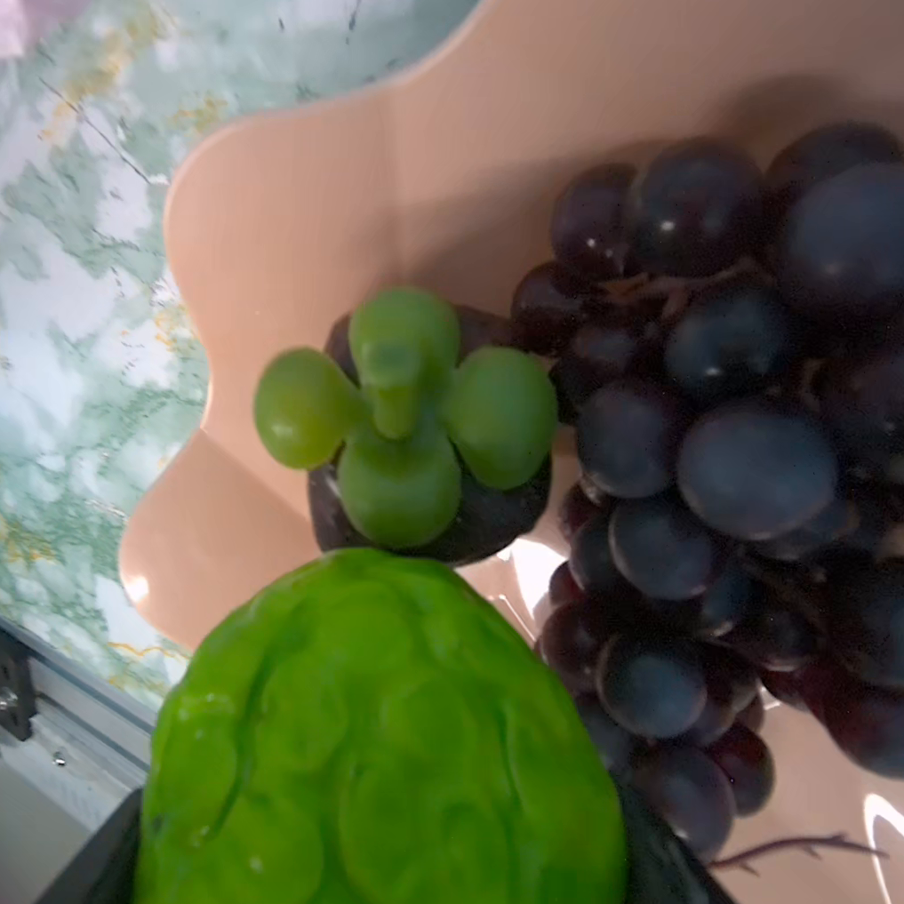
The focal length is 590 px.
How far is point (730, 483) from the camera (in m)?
0.080
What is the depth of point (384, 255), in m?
0.133
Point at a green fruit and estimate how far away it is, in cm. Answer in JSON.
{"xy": [383, 868], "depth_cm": 6.5}
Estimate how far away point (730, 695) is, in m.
0.108
